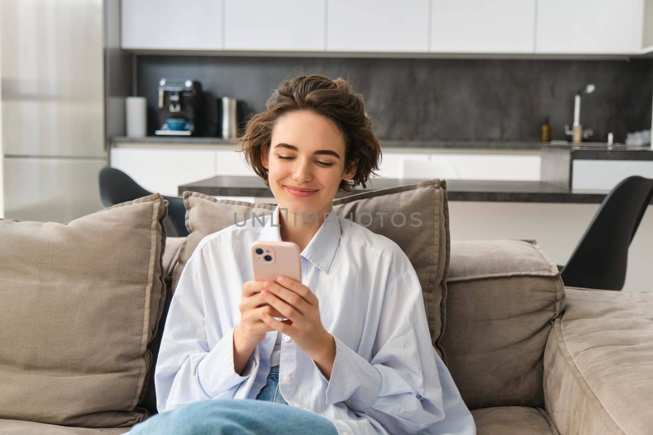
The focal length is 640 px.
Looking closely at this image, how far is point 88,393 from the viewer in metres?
1.35

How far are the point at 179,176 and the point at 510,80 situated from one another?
2658mm

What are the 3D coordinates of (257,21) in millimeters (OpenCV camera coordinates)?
(-501, -1431, 4633)

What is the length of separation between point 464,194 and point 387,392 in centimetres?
135

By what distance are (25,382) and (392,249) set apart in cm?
83

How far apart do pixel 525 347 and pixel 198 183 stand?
57.6 inches

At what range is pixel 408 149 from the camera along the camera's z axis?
4.46 meters

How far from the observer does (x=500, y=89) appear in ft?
16.4

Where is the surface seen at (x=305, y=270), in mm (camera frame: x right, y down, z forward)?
(-43, 108, 1285)

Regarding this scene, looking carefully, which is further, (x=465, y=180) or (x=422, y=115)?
(x=422, y=115)

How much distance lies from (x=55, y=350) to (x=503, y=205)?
6.06 feet

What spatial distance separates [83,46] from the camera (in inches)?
171

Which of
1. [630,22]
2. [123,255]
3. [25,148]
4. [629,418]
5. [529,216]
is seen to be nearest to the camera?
[629,418]

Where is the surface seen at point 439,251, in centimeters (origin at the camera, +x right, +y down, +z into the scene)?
(25, 8, 143)

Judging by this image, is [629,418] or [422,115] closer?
[629,418]

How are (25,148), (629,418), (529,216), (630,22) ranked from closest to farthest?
(629,418)
(529,216)
(25,148)
(630,22)

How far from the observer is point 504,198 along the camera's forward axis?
2373 millimetres

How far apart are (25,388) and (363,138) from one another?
0.89 metres

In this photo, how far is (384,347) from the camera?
47.3 inches

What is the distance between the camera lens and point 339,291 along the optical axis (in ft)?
4.10

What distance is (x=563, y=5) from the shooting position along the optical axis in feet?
14.7

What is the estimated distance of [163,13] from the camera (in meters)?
4.66

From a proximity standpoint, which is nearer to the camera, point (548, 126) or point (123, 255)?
point (123, 255)
